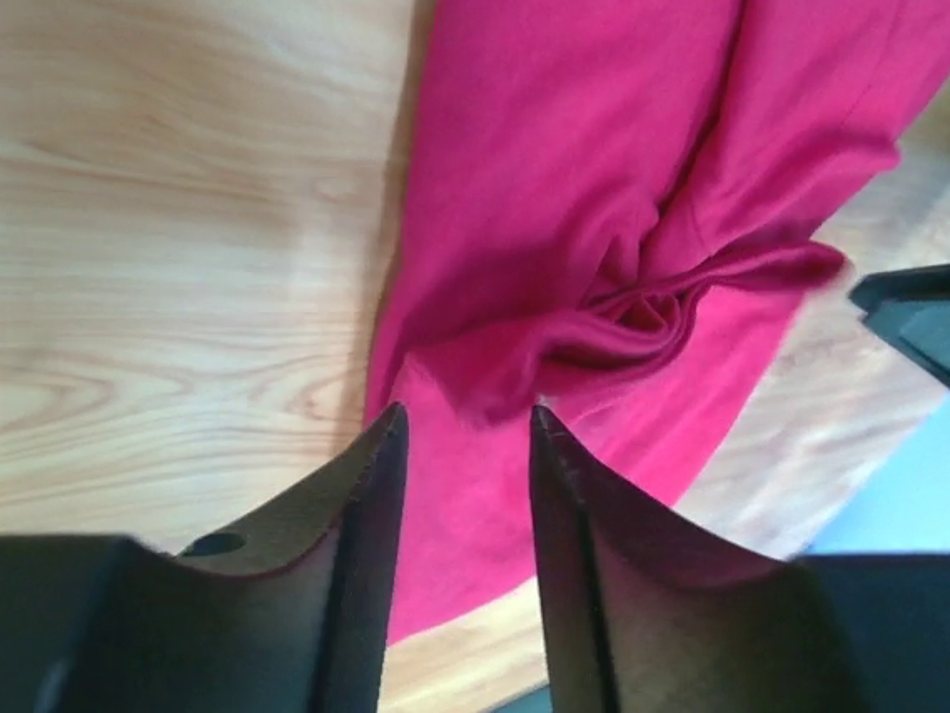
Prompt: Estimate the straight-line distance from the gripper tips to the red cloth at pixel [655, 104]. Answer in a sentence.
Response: The gap from the gripper tips to the red cloth at pixel [655, 104] is around 10 centimetres.

